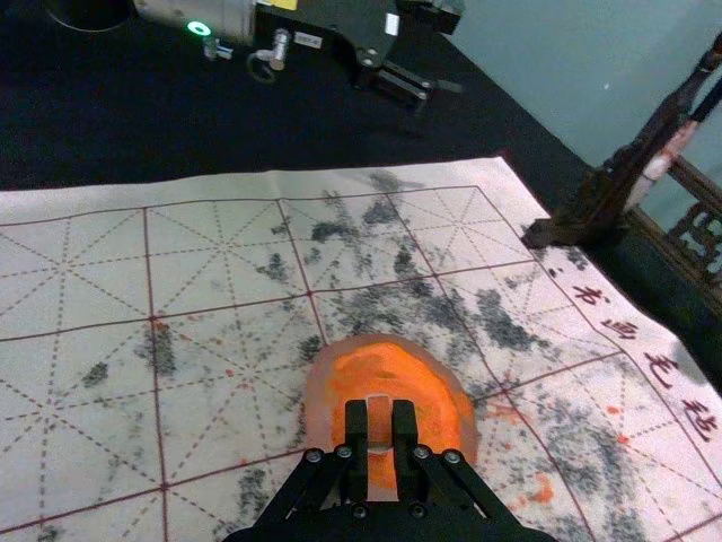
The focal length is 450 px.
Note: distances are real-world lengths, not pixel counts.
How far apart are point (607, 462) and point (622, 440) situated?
0.063ft

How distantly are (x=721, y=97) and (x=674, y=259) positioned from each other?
4.13 inches

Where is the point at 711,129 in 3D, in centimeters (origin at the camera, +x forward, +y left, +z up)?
(38.5, -30.9, 12.4)

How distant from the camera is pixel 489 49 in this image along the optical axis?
0.622 meters

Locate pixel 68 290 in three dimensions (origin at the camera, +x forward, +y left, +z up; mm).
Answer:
(269, 177, -12)

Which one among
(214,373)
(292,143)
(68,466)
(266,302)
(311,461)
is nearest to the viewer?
(311,461)

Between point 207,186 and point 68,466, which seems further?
point 207,186

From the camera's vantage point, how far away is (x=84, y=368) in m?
0.238

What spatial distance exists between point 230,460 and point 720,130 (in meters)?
0.461

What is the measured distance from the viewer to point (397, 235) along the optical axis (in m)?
0.359

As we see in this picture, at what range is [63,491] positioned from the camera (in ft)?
0.656

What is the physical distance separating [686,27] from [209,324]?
474 millimetres

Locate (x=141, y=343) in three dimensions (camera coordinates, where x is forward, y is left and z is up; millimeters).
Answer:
(254, 125, -42)

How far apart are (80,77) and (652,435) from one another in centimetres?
55.6

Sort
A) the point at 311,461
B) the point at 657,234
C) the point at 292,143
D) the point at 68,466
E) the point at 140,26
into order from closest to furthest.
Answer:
the point at 311,461
the point at 68,466
the point at 657,234
the point at 292,143
the point at 140,26

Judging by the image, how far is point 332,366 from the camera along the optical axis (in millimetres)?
251

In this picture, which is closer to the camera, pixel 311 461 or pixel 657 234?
pixel 311 461

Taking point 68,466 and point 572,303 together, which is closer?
point 68,466

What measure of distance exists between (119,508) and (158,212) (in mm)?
200

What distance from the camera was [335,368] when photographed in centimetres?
25.0

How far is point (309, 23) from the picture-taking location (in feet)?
0.953

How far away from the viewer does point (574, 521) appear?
226mm

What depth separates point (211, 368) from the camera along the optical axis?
25.2 centimetres
